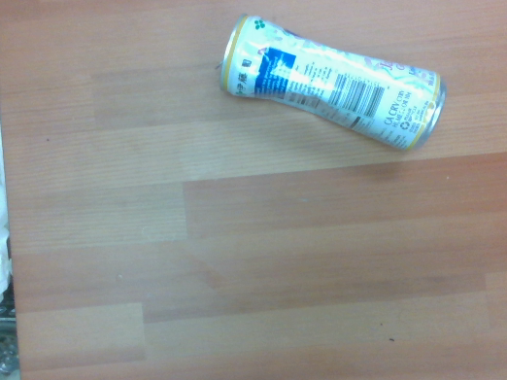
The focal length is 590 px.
- I'd like the real length of the can near (335, 80), please.
(1) 68 mm
(2) 216 mm
(3) 147 mm
(4) 100 mm
- (3) 147 mm
